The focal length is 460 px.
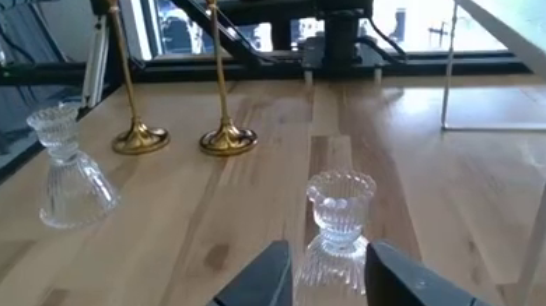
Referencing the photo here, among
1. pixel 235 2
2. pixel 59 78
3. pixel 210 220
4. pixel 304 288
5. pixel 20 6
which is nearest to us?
pixel 304 288

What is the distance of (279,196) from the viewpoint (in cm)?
42.2

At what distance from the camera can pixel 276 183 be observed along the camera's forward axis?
0.444 meters

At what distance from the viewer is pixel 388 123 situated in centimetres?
55.7

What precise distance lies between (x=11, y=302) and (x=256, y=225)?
0.187m

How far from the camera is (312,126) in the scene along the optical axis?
0.562 meters

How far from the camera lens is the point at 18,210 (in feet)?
1.413

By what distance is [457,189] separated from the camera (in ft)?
1.352

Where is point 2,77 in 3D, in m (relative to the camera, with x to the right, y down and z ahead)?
(-0.464, -0.129, 0.809)

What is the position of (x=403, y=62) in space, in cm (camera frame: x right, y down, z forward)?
(20.7, -14.3, 71.9)

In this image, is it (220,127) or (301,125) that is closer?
(220,127)

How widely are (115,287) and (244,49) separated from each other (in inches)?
19.13

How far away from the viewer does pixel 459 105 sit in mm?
593

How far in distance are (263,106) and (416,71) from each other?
26.5 centimetres

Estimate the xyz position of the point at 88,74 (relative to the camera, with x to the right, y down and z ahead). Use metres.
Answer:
(-0.275, -0.117, 0.704)

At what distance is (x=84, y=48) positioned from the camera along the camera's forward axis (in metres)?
0.957

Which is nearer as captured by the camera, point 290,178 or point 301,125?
point 290,178

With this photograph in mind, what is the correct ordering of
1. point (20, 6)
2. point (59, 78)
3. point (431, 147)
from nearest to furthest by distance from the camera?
point (431, 147) → point (59, 78) → point (20, 6)

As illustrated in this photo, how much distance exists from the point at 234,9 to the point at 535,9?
830 millimetres

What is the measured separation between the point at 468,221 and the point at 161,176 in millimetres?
296

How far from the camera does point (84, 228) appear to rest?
396 mm

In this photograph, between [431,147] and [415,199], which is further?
[431,147]

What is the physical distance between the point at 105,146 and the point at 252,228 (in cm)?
25.8
